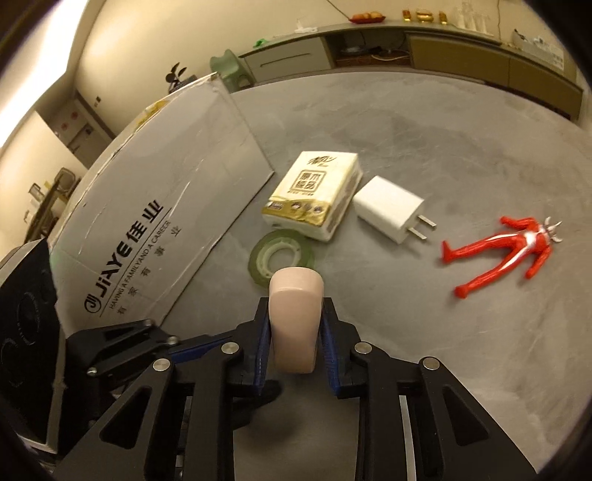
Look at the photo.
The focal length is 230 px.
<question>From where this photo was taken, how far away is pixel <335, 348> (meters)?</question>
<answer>0.082 meters</answer>
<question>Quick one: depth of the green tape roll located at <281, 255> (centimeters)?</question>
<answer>17.3 centimeters</answer>
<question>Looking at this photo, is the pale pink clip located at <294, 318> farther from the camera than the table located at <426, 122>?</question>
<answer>no</answer>
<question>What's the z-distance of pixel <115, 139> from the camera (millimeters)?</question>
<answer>242 millimeters</answer>
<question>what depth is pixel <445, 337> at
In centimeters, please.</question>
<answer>10.5 centimeters</answer>
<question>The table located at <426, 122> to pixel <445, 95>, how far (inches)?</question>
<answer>3.8 inches</answer>
